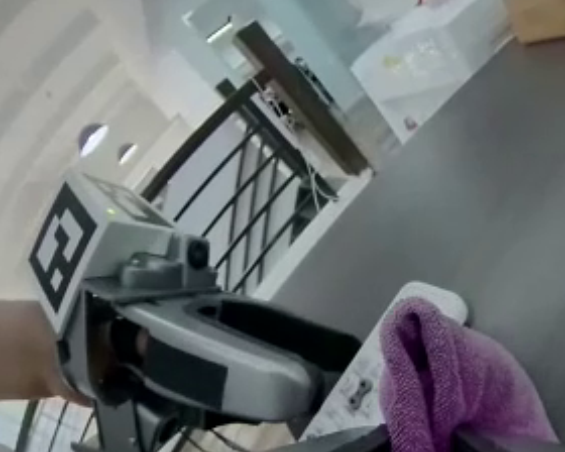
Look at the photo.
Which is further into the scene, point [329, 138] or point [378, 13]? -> Point [329, 138]
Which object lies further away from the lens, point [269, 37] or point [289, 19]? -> Point [289, 19]
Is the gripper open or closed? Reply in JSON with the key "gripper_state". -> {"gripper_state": "open"}
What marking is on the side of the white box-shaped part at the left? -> It has a black-and-white square marker pattern, like a fiducial tag.
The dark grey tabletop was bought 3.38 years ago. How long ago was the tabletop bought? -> 3.38 years ago
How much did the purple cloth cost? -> Can't tell from the photo.
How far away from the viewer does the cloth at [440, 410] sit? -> 76 mm
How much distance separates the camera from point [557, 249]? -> 120 mm
